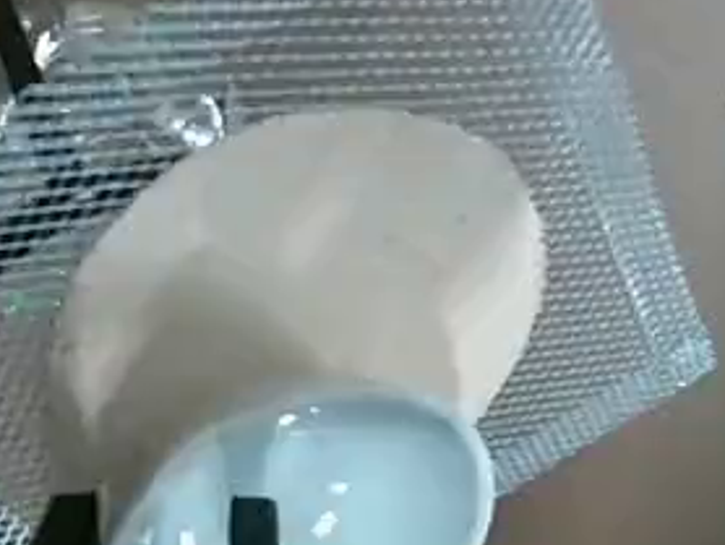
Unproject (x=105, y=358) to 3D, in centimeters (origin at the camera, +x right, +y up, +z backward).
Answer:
(-3.8, -1.3, -14.7)

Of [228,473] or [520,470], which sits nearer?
[228,473]

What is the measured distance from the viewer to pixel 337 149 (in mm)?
146

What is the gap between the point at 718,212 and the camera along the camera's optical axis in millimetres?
399

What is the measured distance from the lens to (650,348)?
0.199 m

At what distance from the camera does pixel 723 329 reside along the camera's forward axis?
440 mm

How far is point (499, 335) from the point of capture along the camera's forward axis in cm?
18.1

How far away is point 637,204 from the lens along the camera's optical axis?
0.577ft

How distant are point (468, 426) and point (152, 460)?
0.152ft

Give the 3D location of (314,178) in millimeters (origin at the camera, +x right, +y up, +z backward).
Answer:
(-7, 14, -147)

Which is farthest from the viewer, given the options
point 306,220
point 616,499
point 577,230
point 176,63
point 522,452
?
point 616,499

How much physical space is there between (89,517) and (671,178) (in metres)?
0.288

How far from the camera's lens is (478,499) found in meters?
0.161

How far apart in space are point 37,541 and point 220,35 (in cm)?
7.1

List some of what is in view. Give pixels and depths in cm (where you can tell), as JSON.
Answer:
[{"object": "small white crucible", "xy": [295, 366], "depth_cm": 14.4}, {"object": "wire-mesh stand", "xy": [528, 105]}]

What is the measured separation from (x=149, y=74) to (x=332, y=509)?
7.2cm

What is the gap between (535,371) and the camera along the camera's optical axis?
19.0 cm

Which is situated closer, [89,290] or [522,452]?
[89,290]
